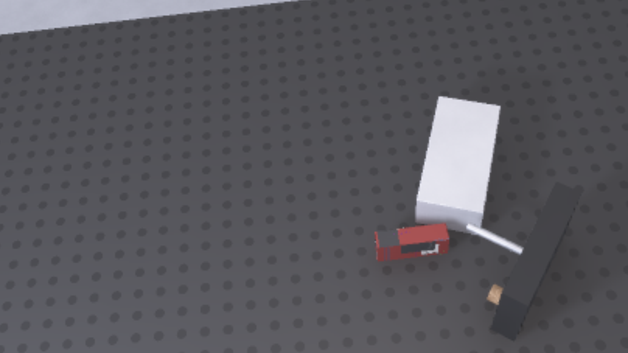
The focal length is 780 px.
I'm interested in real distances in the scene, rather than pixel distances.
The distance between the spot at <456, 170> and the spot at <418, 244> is 7.9cm.
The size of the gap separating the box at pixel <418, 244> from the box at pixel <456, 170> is 0.9cm.
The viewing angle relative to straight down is 30°.
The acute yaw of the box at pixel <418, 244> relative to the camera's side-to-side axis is 6°.
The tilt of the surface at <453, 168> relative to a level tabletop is 0°.
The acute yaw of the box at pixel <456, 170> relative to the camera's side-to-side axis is 75°.
